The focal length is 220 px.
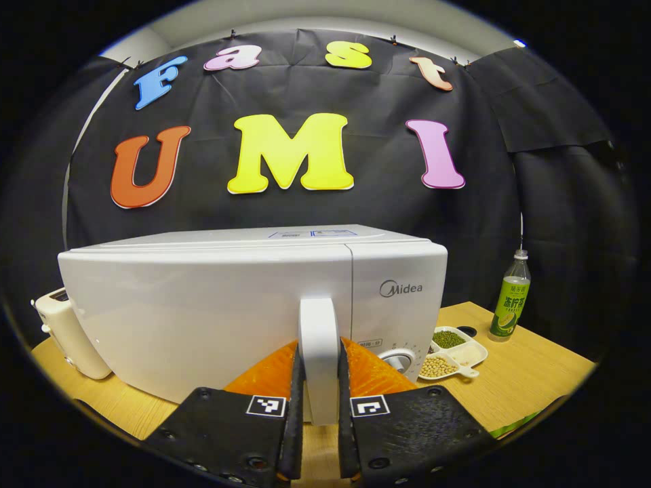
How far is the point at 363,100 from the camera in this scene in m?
0.562

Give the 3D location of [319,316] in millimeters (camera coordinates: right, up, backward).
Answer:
(-3, -47, -116)

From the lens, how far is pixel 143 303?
0.117 meters

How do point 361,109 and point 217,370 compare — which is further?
point 361,109

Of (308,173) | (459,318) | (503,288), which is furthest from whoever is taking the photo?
(308,173)

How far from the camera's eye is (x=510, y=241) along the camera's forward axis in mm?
601

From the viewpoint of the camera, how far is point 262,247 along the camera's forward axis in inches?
5.26

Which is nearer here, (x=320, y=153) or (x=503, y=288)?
(x=503, y=288)

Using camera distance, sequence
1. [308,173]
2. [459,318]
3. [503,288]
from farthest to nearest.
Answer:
[308,173] > [459,318] > [503,288]

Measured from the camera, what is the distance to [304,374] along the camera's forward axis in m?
0.100

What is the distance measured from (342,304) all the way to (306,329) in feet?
0.103

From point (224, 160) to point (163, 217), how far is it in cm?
25.0

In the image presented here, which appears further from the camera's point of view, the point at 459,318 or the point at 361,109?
the point at 361,109

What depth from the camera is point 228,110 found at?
1.629ft

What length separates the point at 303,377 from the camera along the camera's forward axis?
0.316 feet

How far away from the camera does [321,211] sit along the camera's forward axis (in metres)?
0.564

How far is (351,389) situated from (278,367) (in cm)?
4.3

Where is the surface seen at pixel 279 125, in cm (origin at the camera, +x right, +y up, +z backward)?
(-13.2, 38.9, -53.3)

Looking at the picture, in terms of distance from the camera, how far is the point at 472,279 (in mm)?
608

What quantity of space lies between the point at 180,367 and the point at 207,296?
97mm

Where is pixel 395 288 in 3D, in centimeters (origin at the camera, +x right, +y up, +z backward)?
(4.6, -3.3, -13.4)

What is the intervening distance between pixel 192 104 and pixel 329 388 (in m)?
0.842
